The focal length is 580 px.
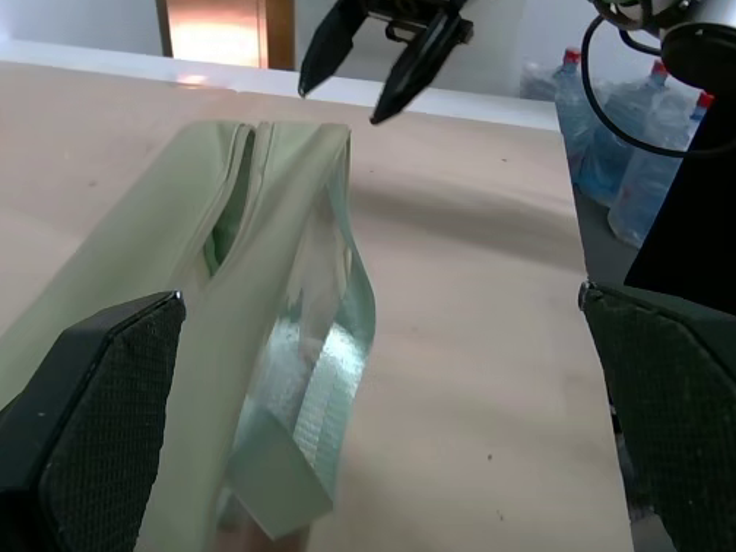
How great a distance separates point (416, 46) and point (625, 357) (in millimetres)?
274

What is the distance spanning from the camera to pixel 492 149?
611 millimetres

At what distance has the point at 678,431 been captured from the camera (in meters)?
0.076

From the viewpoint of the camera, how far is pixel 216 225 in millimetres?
224

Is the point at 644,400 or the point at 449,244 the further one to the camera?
the point at 449,244

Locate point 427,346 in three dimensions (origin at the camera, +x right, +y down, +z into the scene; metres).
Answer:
(0.038, 0.045, 0.372)

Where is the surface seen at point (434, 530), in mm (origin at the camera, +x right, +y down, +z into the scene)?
(31, 121, 274)

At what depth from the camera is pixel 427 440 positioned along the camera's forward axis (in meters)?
0.314

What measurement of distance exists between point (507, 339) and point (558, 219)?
17.2 cm

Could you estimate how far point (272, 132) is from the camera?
0.268 m

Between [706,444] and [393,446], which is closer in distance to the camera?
[706,444]

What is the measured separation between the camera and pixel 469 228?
488 mm

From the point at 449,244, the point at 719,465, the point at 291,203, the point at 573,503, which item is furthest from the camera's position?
the point at 449,244

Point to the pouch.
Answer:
(231, 262)

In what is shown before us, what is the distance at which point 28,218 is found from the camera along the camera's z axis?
451 mm

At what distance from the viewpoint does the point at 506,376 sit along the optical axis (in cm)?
35.7

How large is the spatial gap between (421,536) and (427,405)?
0.080m

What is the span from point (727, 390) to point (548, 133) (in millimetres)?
636
